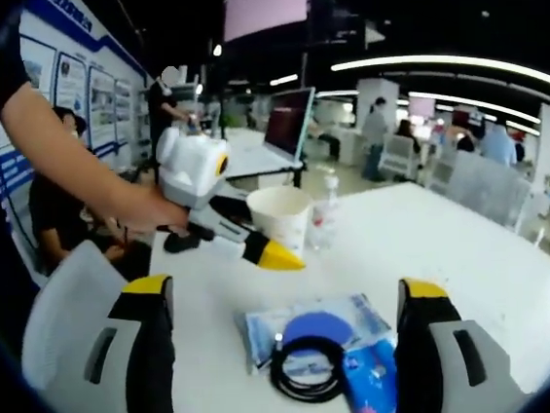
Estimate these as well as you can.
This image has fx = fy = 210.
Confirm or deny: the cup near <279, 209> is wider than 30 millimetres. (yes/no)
Yes
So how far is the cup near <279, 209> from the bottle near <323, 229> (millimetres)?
241 millimetres
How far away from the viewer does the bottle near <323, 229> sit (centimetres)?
44.8 centimetres
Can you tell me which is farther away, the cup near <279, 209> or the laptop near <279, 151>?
The laptop
